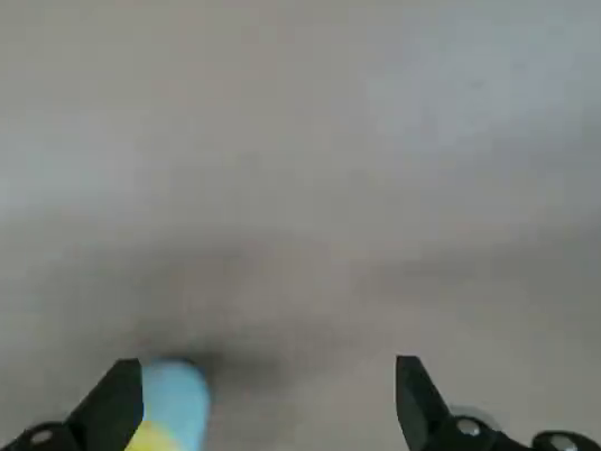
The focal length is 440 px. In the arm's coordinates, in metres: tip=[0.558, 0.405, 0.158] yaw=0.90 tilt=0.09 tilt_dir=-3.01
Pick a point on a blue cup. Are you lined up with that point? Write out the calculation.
Blue cup: pixel (174, 390)
Where the gripper would land: (298, 273)
Gap right in the picture: about -0.082 m
Gap up in the picture: about -0.074 m
Picture right, in the arm's axes = (cos(yaw), sin(yaw)) = (cos(0.90), sin(0.90)) = (0.622, 0.783)
Picture up, in the arm's axes = (-sin(yaw), cos(yaw)) = (-0.783, 0.622)
Move = gap right * picture right + gap up * picture up = -0.082 * (0.622, 0.783) + (-0.074) * (-0.783, 0.622) = (0.007, -0.110) m
Target = tip + move = (0.558, 0.405) + (0.007, -0.110) = (0.565, 0.295) m
Distance to move = sqrt(0.007^2 + (-0.110)^2) = 0.110 m
Lined up (within 0.02 m)? 0.110 >= 0.02, so no
